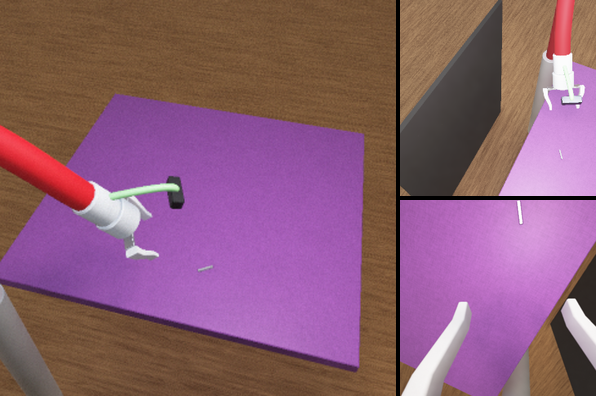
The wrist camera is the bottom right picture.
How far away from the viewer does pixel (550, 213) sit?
23.2 centimeters
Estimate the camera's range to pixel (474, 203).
25.3 centimeters
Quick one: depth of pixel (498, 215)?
25.1 centimeters
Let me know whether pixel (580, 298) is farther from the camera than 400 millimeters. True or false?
true
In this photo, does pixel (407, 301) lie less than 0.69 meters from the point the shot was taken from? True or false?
true
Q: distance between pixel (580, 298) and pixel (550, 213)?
79.8 centimeters
